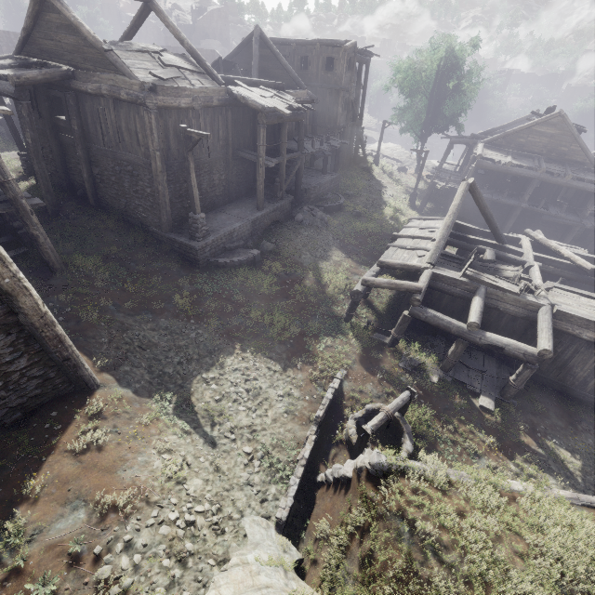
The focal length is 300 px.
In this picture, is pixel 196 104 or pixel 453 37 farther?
pixel 453 37

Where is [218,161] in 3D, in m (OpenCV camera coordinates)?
(-4.35, -7.55, 16.48)

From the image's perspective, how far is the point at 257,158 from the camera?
16359mm

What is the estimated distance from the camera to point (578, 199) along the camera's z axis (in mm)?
24047

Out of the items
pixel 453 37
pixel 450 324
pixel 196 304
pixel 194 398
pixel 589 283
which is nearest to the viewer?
pixel 194 398

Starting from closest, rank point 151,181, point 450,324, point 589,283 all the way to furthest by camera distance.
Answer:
point 450,324, point 151,181, point 589,283

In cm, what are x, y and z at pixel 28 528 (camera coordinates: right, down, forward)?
(-464, 399, 513)

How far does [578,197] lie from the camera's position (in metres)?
24.0

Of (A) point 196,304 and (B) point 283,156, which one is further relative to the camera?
(B) point 283,156

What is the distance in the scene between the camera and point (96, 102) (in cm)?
1312

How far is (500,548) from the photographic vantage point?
5000 millimetres

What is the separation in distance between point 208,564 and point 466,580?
434 cm

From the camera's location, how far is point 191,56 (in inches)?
584

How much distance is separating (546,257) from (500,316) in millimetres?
6857

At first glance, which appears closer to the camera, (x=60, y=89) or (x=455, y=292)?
(x=455, y=292)

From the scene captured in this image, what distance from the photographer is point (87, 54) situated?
40.0 ft

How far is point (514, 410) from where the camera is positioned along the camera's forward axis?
11258 millimetres

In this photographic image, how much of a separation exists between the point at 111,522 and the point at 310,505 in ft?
15.3

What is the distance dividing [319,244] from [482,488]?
15020 millimetres

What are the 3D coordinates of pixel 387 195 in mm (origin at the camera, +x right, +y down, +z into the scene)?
(8571, -9726, 28422)

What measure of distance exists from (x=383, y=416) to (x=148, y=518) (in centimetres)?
591

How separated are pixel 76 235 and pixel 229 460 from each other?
12513 mm

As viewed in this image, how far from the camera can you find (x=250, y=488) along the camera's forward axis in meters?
7.68
